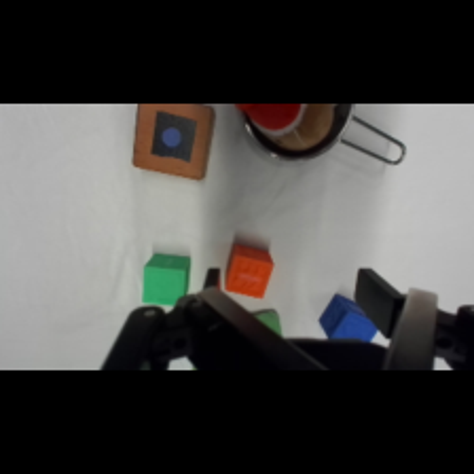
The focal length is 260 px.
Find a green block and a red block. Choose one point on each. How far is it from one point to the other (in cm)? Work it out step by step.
Green block: at (166, 278), depth ≈ 34.7 cm
Red block: at (250, 269), depth ≈ 34.3 cm
Difference across the image ≈ 11.5 cm
Depth difference = 34.7 − 34.3 = 0.4 cm
Total distance = √(difference across the image² + depth difference²) = √(11.5² + 0.4²) = 11.5 cm
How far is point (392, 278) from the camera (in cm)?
40.9
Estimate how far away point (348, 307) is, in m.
0.379
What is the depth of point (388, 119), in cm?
34.8
